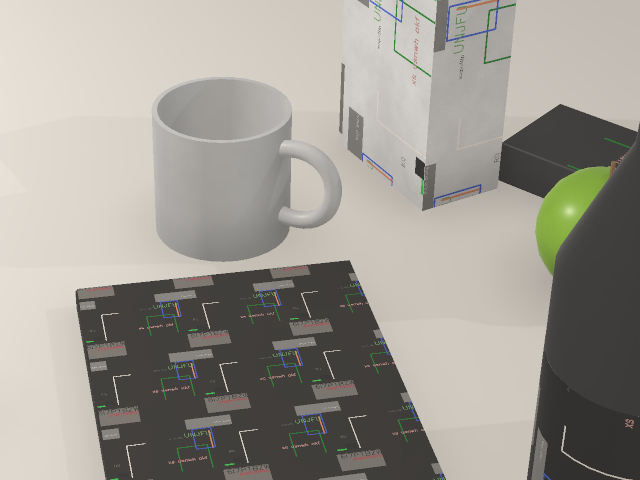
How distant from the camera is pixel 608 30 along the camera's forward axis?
3.842 feet

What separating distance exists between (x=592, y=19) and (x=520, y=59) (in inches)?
3.75

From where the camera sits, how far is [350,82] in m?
0.98

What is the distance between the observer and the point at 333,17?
3.865ft

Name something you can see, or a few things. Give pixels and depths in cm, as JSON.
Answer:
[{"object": "mug", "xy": [230, 177], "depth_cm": 86.5}]

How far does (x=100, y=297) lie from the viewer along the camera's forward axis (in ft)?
2.76

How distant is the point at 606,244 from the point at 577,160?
420mm

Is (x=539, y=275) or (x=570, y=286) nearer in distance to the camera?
(x=570, y=286)

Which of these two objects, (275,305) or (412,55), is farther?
(412,55)

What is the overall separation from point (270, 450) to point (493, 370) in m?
0.14

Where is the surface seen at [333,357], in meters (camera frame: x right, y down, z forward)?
(0.007, 0.060, 0.801)

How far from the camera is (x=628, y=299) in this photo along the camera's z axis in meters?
0.53

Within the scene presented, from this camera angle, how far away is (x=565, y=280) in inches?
21.68

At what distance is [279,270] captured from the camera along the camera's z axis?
2.843 feet

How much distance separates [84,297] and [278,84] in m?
0.30

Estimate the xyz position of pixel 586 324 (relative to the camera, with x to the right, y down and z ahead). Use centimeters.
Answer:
(9.3, 2.9, 54.3)

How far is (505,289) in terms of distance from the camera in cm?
87.9

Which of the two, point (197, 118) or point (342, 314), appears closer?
point (342, 314)
